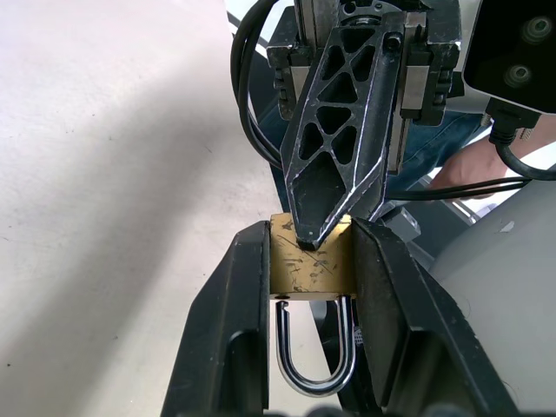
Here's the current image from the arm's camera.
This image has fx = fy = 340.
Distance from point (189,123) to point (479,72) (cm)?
Straight line: 22.2 cm.
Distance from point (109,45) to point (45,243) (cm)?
Straight line: 19.0 cm.
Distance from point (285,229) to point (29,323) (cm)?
Straight line: 13.1 cm.
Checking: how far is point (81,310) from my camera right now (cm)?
About 16.6 cm.
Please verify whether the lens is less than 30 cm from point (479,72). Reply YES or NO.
YES
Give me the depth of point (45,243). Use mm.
Looks like 172 mm.
